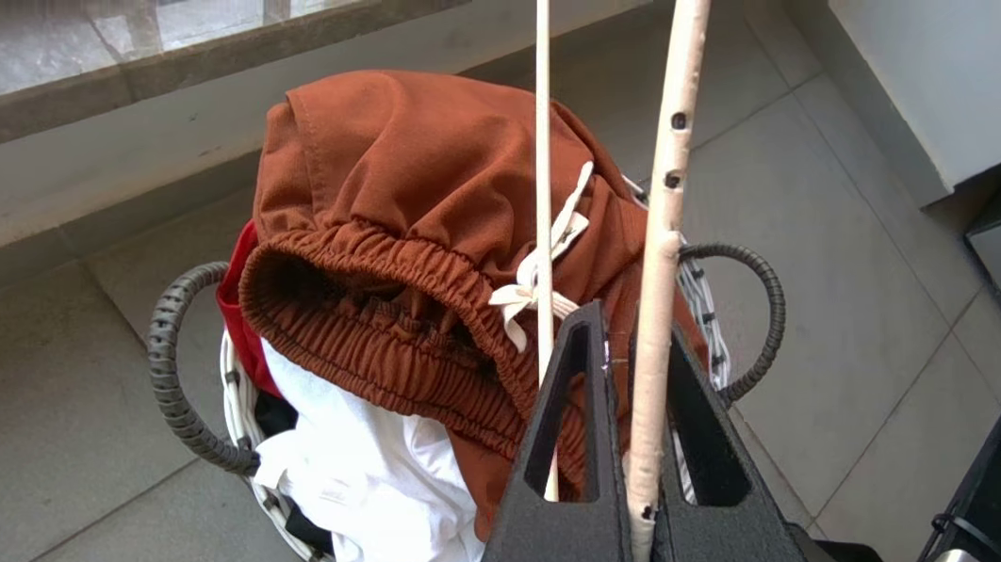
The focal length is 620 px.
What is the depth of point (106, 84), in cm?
44.0
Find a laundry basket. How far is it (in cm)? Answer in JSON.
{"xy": [229, 453], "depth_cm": 34.0}
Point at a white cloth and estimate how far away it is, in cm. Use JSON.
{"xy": [363, 467], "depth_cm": 34.2}
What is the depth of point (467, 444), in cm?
34.0
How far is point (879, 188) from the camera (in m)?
1.297
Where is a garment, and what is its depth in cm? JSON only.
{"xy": [393, 208], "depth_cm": 30.4}
